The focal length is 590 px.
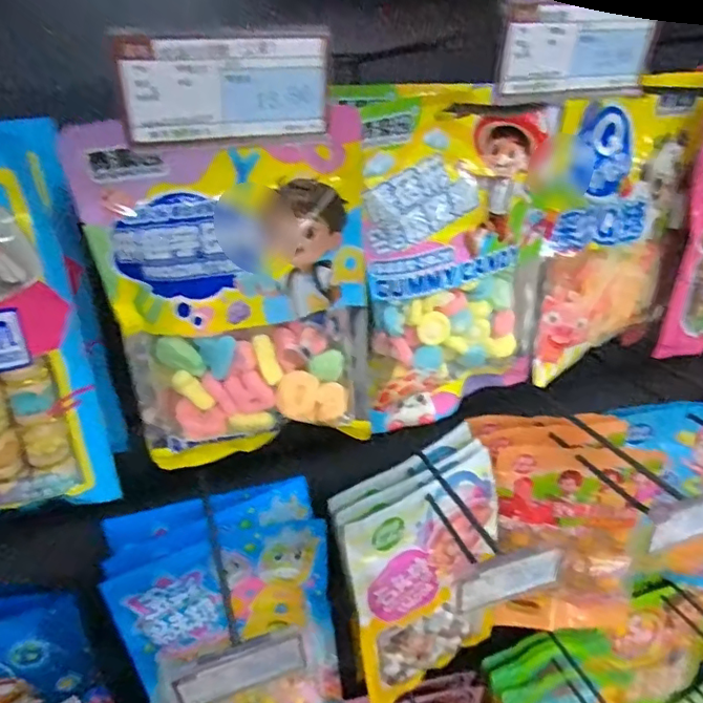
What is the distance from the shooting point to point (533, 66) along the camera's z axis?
26.3 cm

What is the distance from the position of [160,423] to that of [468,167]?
0.276 meters

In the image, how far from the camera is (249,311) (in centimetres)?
37.1

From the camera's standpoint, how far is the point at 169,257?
358mm

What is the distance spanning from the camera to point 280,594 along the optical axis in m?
0.513

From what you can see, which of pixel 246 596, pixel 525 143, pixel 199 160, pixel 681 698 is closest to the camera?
pixel 199 160

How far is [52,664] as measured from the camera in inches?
17.34

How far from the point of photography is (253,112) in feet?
0.772

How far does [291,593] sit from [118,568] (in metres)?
0.147

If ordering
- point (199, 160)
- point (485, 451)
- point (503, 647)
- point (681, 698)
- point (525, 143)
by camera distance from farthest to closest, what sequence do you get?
point (681, 698)
point (503, 647)
point (485, 451)
point (525, 143)
point (199, 160)

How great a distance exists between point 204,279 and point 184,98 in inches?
5.80

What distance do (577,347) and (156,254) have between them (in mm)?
365

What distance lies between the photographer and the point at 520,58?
0.260 m

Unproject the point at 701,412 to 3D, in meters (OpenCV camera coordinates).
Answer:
(0.362, 0.063, 0.611)

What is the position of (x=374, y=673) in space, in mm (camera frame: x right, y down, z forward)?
(22, 314, 576)

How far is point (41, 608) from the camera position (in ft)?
1.449

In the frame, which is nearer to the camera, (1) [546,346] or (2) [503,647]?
(1) [546,346]

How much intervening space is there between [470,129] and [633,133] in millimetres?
157

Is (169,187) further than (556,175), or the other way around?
(556,175)

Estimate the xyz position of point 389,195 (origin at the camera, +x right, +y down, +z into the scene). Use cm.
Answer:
(2.5, -10.1, 38.4)

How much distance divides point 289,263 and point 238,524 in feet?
0.861

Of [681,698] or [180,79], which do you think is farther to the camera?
[681,698]

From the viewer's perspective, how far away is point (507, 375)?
1.651 ft
